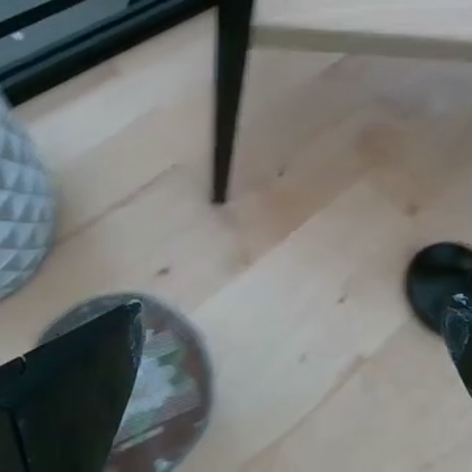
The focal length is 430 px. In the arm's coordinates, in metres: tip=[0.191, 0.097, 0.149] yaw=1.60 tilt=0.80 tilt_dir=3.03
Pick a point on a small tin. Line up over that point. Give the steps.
Small tin: at (156, 374)
Going straight down, the gripper lands at: (230, 385)
Gap right in the image ~ -0.044 m
Gap up in the image ~ 0.005 m
Image right, in the arm's axes = (cos(yaw), sin(yaw)) = (cos(1.60), sin(1.60)) = (-0.029, 1.000)
Image up, in the arm's axes = (-sin(yaw), cos(yaw)) = (-1.000, -0.029)
Move = gap right * image right + gap up * image up = -0.044 * (-0.029, 1.000) + 0.005 * (-1.000, -0.029) = (-0.004, -0.044) m
New position = tip + move = (0.191, 0.097) + (-0.004, -0.044) = (0.187, 0.053) m
Length of the move = sqrt((-0.004)**2 + (-0.044)**2) = 0.044 m
Already lined up (within 0.02 m)? 0.044 >= 0.02, so no
